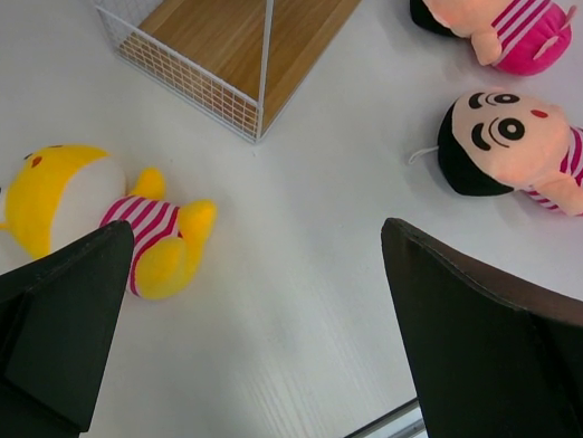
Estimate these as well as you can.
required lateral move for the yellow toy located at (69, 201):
Left.
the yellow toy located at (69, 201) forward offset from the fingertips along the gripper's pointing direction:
5.0 inches.
